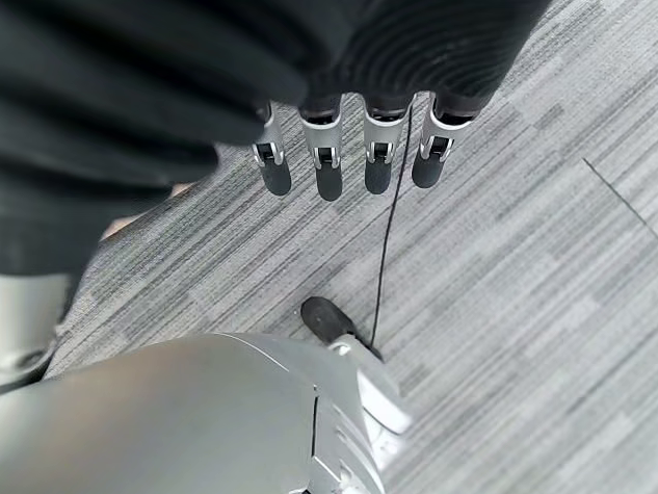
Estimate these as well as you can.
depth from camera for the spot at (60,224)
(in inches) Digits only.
3.8
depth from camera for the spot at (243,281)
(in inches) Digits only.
24.3
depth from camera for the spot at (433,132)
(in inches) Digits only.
5.6
